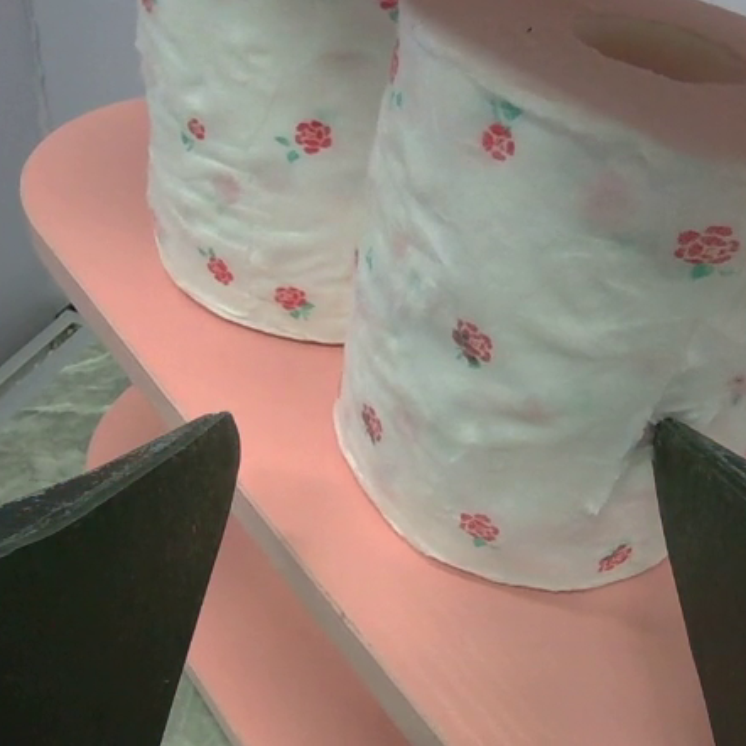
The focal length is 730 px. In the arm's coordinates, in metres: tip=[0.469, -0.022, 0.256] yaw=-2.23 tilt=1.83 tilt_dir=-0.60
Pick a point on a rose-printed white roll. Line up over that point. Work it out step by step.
Rose-printed white roll: at (640, 166)
Where the gripper would land: (406, 564)
Error right in the image ≈ 0.018 m
Error up in the image ≈ -0.001 m
Image right, in the arm's axes = (cos(yaw), sin(yaw)) = (cos(-2.23), sin(-2.23)) = (-0.612, -0.790)
Image up, in the arm's axes = (-sin(yaw), cos(yaw)) = (0.790, -0.612)
Move = error right * image right + error up * image up = 0.018 * (-0.612, -0.790) + (-0.001) * (0.790, -0.612) = (-0.012, -0.014) m
Target = tip + move = (0.469, -0.022) + (-0.012, -0.014) = (0.457, -0.036) m
Distance to move = sqrt((-0.012)^2 + (-0.014)^2) = 0.018 m
Lined up before the move (within 0.02 m)? 0.018 < 0.02, so yes
